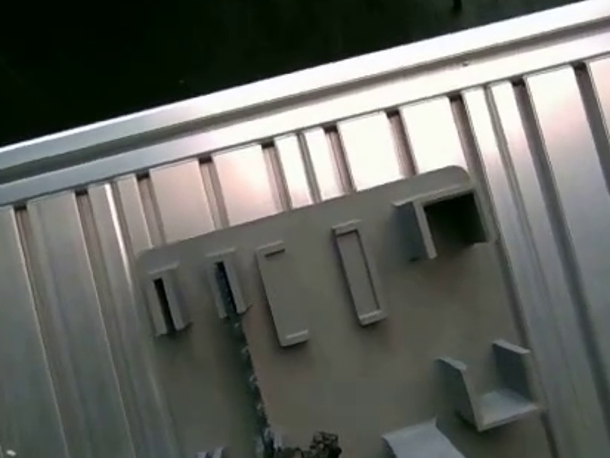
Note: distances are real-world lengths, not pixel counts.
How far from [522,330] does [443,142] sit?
0.123 meters

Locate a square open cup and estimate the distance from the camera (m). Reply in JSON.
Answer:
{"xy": [454, 220], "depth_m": 0.357}

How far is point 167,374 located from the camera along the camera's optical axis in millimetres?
345

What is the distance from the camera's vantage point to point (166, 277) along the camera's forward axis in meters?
0.324

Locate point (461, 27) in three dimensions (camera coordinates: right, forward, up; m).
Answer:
(0.309, 1.180, 0.400)

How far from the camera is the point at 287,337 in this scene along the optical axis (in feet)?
1.106

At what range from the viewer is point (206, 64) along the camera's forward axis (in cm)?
115.4

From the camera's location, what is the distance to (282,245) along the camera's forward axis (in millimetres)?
340

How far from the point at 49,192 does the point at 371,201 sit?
19.7cm

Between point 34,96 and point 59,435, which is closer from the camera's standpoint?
point 59,435

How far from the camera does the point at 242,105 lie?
35.8 centimetres

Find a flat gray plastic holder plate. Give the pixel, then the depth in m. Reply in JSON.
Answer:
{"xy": [380, 350], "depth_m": 0.351}

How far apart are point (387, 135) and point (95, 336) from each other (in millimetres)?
217

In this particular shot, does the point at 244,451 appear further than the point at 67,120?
No

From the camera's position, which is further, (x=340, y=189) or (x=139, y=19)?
(x=139, y=19)

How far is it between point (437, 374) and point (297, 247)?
0.366 ft

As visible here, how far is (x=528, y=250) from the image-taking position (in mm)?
366

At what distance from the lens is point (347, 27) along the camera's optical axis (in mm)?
1170

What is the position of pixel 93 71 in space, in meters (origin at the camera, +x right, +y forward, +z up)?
(-0.426, 1.147, 0.318)
